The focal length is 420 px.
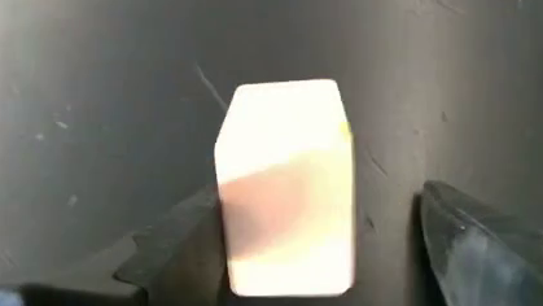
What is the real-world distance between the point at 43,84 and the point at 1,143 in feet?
0.07

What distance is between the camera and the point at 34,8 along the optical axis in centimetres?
13.8

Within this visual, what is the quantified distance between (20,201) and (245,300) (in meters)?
0.07

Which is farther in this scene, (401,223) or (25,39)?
(25,39)

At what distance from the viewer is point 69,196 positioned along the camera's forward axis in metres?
0.12

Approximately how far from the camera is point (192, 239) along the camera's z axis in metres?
0.08

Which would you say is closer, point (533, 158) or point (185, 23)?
point (533, 158)

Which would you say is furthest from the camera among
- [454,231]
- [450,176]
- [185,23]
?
[185,23]

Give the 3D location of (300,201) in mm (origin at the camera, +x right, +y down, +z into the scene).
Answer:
(6, 10, 87)

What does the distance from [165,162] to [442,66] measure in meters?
0.08

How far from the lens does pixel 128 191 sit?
116mm

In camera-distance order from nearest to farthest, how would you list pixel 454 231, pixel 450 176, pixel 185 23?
pixel 454 231 → pixel 450 176 → pixel 185 23

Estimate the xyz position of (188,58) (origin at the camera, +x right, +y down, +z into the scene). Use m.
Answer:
(-0.025, -0.028, 0.127)

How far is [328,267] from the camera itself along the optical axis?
9.2 centimetres

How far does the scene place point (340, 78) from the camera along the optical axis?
119 millimetres

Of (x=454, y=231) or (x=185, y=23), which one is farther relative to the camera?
(x=185, y=23)

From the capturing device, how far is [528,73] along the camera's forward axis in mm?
114

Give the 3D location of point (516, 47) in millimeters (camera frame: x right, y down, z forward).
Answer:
(72, -31, 117)

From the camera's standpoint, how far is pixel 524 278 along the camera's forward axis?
67 millimetres

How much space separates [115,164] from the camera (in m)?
0.12

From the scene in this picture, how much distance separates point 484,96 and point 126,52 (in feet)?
0.35

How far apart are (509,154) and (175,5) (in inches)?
4.26

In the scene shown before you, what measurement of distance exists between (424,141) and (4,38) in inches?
5.26
